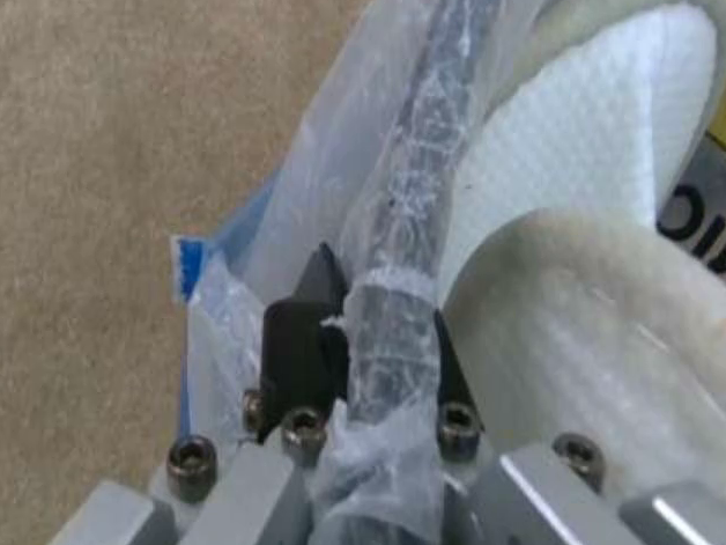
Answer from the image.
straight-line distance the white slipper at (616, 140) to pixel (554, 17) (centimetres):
3.1
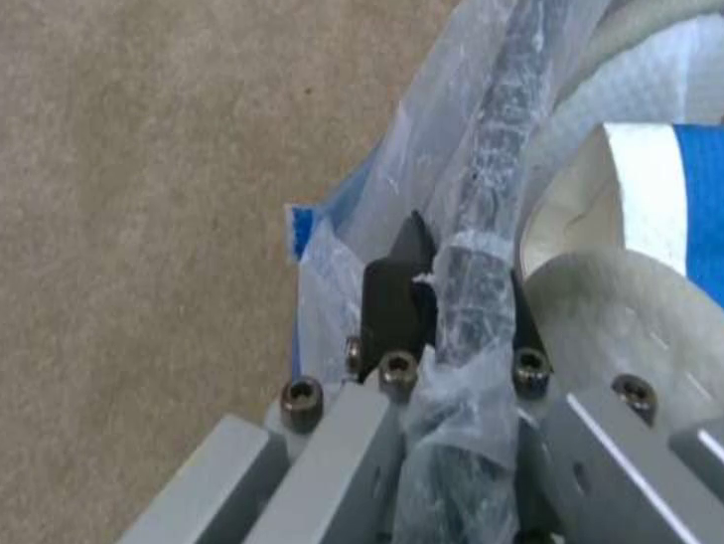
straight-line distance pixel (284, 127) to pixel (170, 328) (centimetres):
17.3
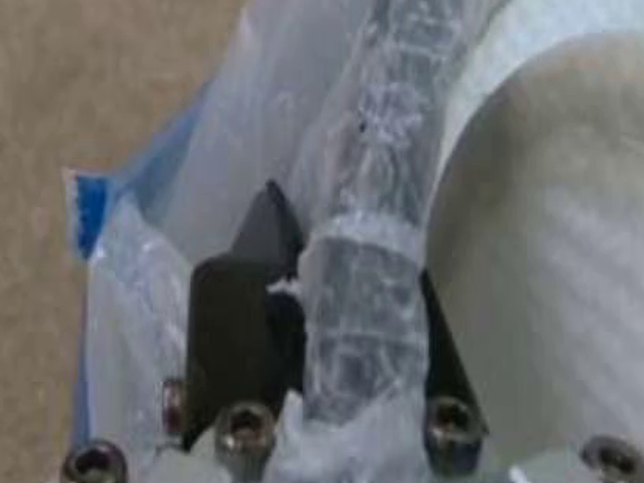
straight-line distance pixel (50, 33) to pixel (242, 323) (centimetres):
31.5
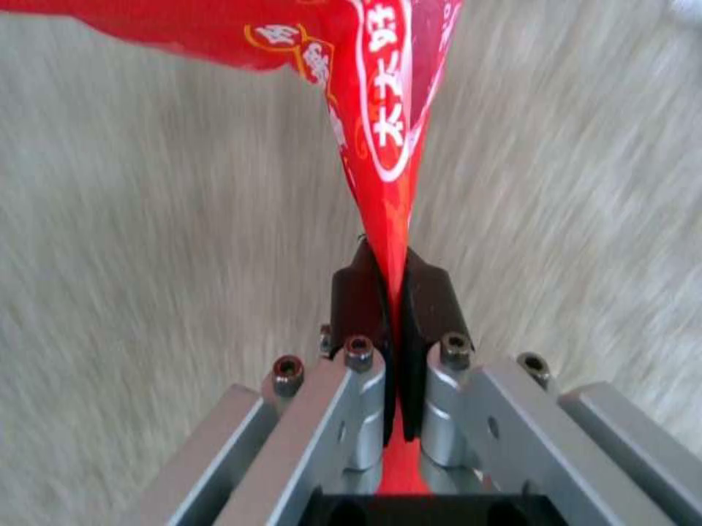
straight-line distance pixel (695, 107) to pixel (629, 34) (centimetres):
4.3
